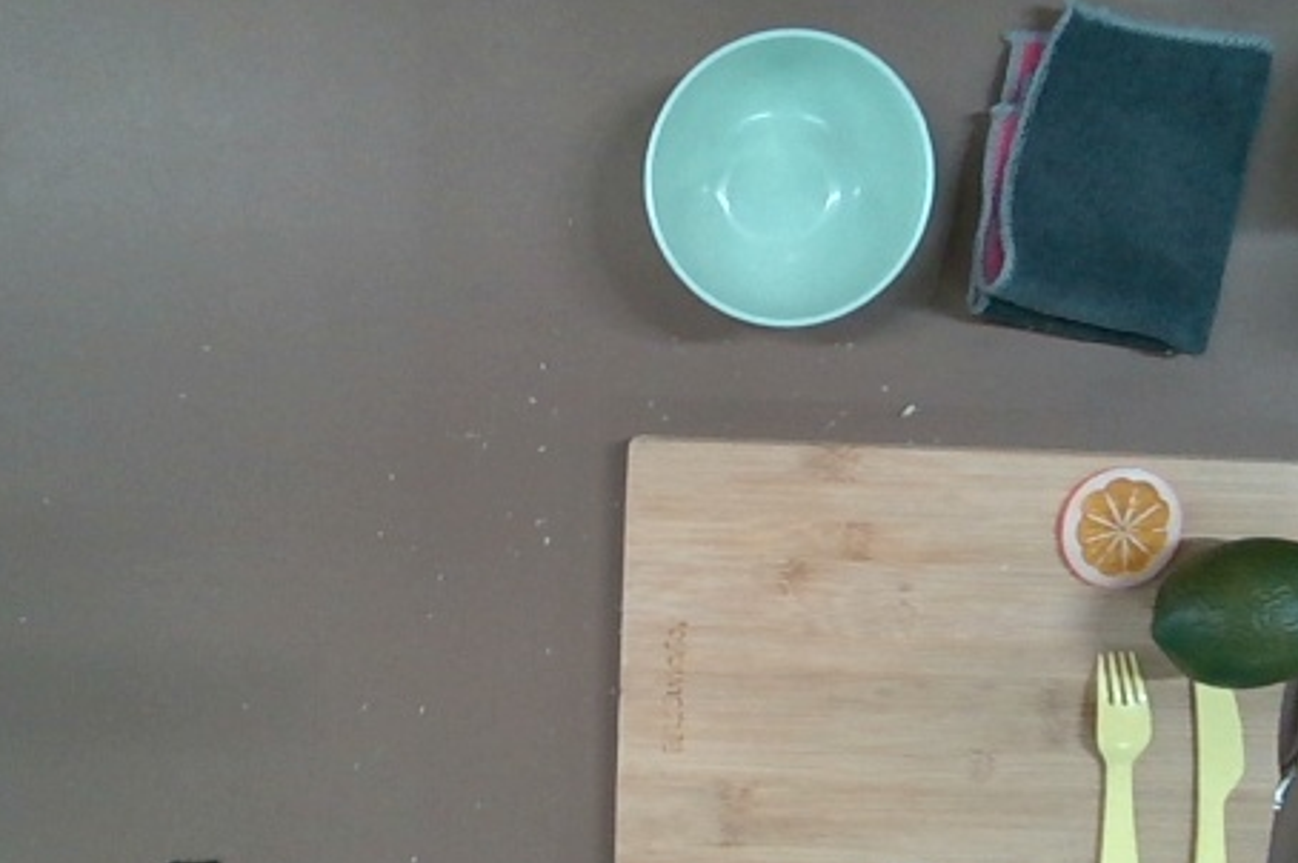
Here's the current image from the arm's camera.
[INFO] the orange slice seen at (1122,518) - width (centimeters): 5.5
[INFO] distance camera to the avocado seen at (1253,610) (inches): 18.4
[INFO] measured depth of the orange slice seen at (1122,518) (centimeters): 51.5
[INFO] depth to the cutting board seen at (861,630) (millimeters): 534
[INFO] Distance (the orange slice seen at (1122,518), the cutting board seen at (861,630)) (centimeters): 13.1
